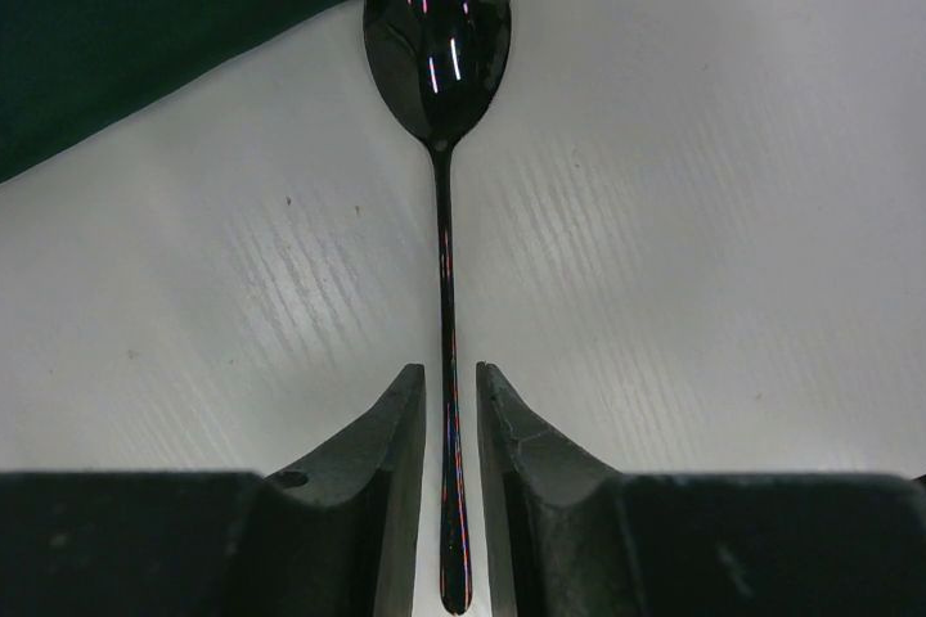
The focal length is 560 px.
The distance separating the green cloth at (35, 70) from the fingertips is 13.7 centimetres.
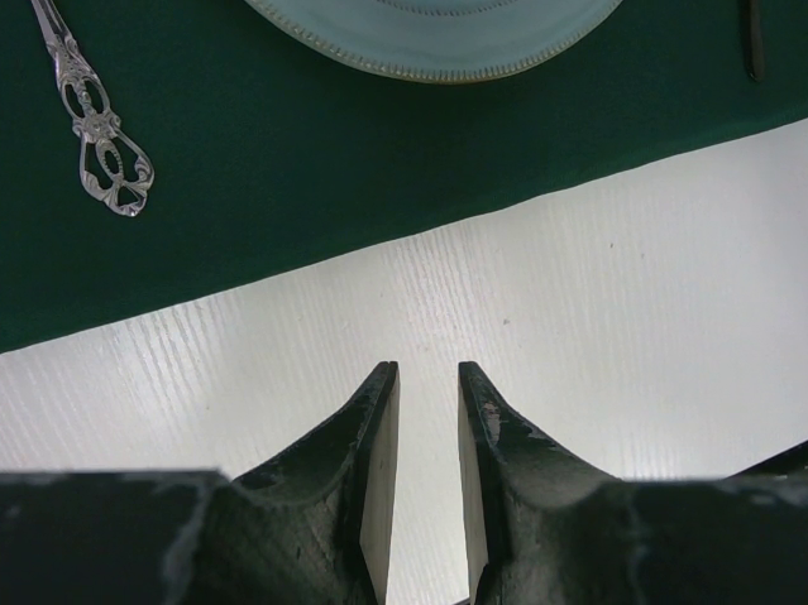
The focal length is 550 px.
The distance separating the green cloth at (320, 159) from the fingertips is 12.0 centimetres.
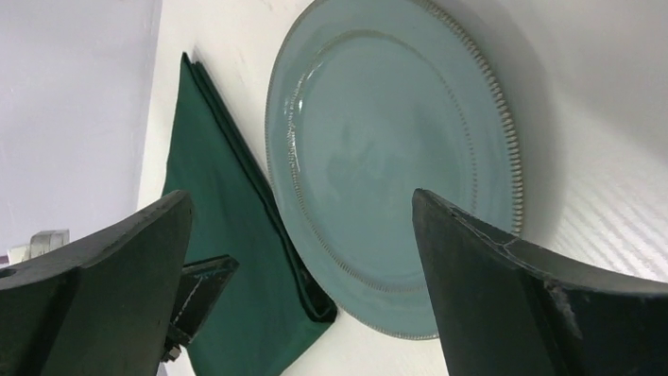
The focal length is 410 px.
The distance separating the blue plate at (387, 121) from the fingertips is 12.0 centimetres.
